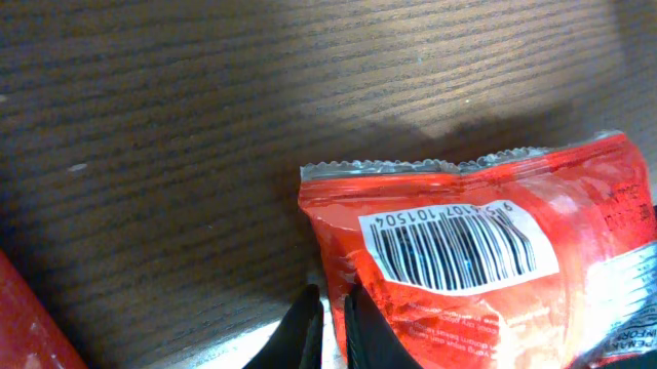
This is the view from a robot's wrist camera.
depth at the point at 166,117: 7 cm
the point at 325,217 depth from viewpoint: 9 cm
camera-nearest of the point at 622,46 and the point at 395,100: The point at 395,100
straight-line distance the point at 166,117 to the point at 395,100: 6 cm
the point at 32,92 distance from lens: 6 cm
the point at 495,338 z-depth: 8 cm
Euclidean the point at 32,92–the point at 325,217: 7 cm
